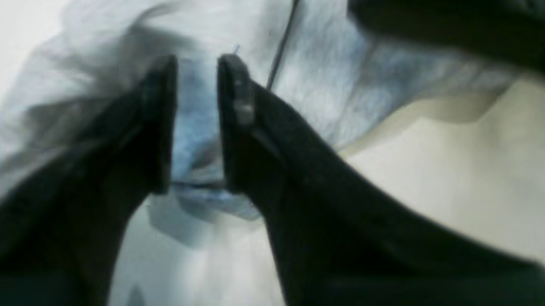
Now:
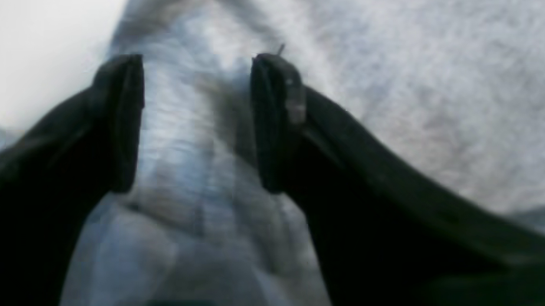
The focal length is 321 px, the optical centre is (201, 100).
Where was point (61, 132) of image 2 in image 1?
on the gripper
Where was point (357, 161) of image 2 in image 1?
on the gripper
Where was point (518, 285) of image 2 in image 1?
on the gripper
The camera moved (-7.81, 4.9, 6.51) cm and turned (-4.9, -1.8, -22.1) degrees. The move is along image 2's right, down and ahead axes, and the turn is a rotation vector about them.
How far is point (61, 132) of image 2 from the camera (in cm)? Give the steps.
Same point in image 1: it moves with the camera, so can't triangulate
Depth ≈ 7.5 cm
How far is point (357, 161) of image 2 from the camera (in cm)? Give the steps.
Same point in image 1: it moves with the camera, so can't triangulate
Depth ≈ 6.4 cm
